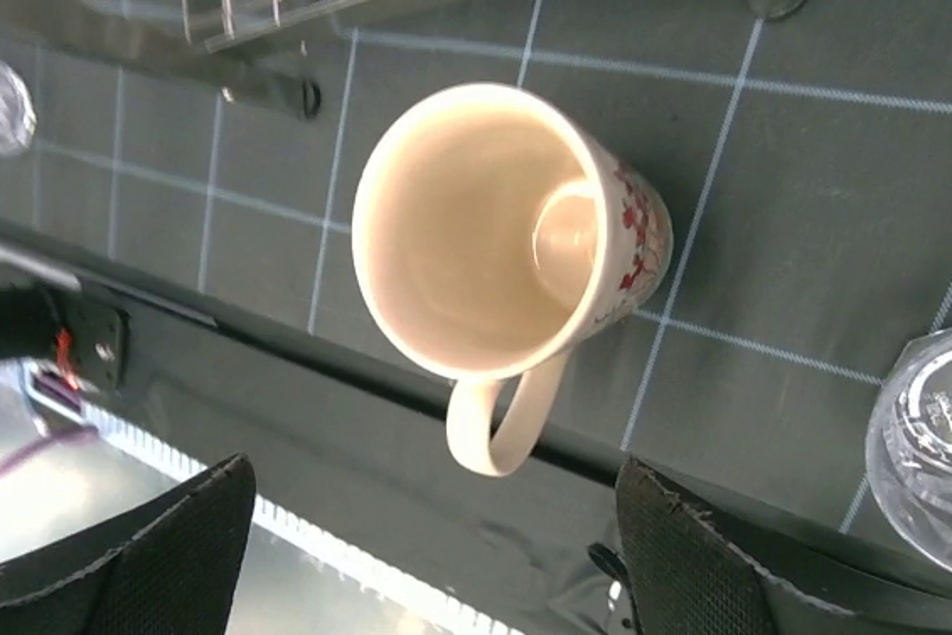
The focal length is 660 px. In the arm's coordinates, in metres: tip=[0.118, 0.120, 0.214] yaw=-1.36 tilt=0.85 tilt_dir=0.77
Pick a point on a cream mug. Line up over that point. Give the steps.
Cream mug: at (508, 240)
Spot straight below the gripper: (655, 356)
Gap right in the image ≈ -0.062 m
Gap up in the image ≈ 0.055 m
Image right, in the arm's axes = (cos(yaw), sin(yaw)) = (cos(-1.36), sin(-1.36)) = (0.209, -0.978)
Image up, in the arm's axes = (-sin(yaw), cos(yaw)) = (0.978, 0.209)
Move = gap right · image right + gap up · image up = -0.062 · (0.209, -0.978) + 0.055 · (0.978, 0.209) = (0.041, 0.072) m
Target = tip + move = (0.118, 0.120) + (0.041, 0.072) = (0.159, 0.192) m
Distance to move = √(0.041² + 0.072²) = 0.083 m
Lined up to begin with (within 0.02 m)? 0.083 ≥ 0.02, so no
